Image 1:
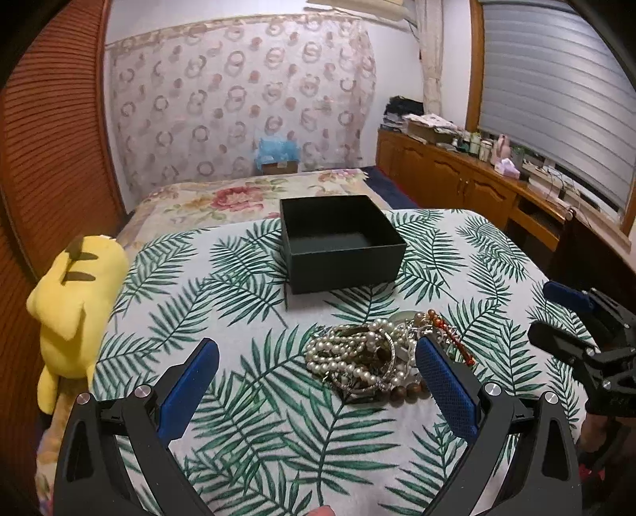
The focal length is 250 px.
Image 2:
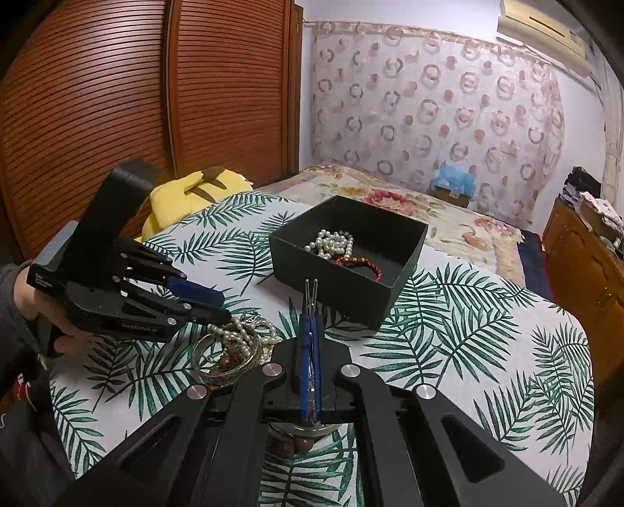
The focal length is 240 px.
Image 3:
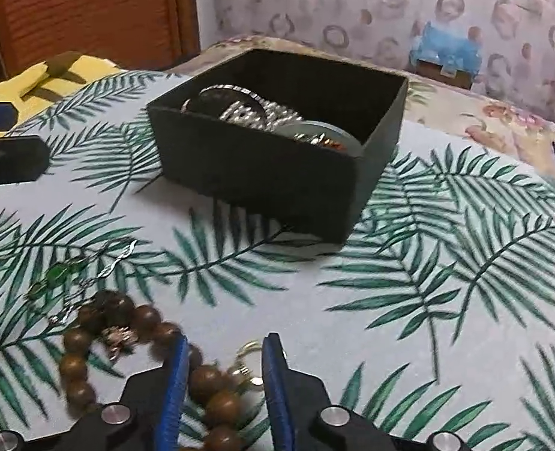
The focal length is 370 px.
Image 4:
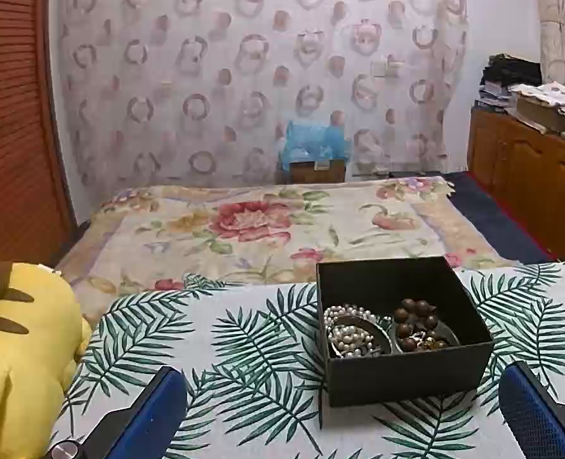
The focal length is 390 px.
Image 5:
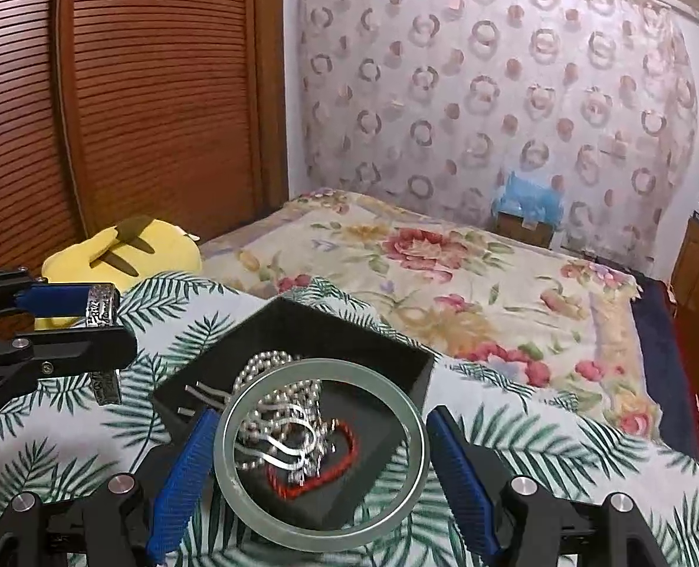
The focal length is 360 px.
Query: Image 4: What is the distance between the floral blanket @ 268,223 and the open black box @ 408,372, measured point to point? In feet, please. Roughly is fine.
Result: 3 feet
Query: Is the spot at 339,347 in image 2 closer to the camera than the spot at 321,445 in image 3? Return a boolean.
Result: False
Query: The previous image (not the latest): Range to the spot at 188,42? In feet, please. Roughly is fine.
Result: 6 feet
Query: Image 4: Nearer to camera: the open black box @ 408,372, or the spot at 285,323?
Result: The open black box @ 408,372
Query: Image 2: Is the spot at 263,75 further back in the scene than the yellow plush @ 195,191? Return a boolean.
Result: True
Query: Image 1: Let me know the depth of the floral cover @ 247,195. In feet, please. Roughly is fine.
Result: 4 feet
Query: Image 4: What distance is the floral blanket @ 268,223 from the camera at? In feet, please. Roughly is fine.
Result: 4 feet
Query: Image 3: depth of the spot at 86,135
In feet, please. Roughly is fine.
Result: 1 foot
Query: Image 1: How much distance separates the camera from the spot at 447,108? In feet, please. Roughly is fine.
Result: 5 feet
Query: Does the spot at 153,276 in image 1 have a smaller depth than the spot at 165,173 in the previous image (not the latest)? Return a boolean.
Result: True
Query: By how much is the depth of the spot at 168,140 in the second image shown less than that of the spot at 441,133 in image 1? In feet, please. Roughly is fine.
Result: 2 feet
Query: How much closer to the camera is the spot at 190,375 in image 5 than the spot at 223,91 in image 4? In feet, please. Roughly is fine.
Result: 6 feet
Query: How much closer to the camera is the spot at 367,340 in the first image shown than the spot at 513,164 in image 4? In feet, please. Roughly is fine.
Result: 5 feet
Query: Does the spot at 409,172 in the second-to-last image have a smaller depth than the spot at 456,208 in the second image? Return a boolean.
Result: False
